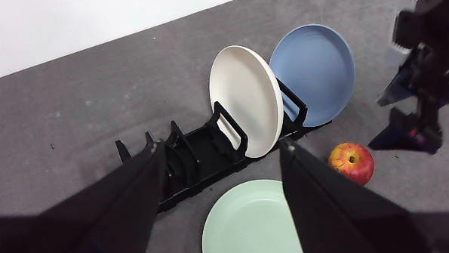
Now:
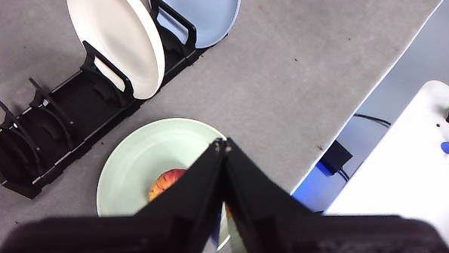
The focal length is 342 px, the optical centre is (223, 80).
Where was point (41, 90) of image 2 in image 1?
[178, 130]
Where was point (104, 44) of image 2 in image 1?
[230, 108]
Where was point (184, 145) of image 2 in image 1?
[282, 209]
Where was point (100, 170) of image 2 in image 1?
[209, 210]
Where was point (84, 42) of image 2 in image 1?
[215, 102]
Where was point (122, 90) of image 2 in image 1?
[236, 148]
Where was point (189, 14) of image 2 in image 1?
[302, 97]
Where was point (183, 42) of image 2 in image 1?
[292, 120]
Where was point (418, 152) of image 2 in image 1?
out of view
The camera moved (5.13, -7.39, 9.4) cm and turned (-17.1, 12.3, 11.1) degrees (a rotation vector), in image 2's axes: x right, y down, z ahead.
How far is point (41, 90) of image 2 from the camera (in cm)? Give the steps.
In image 1: (178, 130)
Lens distortion: small
With the camera's turn undone = (178, 130) rotated by (17.1, -12.3, -11.1) degrees = (101, 43)
Disparity in x = 101 − 41 = 60 px
Pixels from centre = 101 − 223 = -122 px
Depth = (focal length × move right − pixels from centre × move ahead) / disparity = (342 × 5.13 − (-122) × 9.4) / 60 = (1754.46 − (-1146.8)) / 60 = 2901.26 / 60 = 48.4 cm
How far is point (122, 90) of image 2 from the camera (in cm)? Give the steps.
In image 1: (236, 148)
Lens distortion: small
With the camera's turn undone = (236, 148) rotated by (17.1, -12.3, -11.1) degrees = (165, 49)
Disparity in x = 165 − 122 = 43 px
Pixels from centre = 165 − 223 = -58 px
Depth = (focal length × move right − pixels from centre × move ahead) / disparity = (342 × 5.13 − (-58) × 9.4) / 43 = (1754.46 − (-545.2)) / 43 = 2299.66 / 43 = 53.5 cm
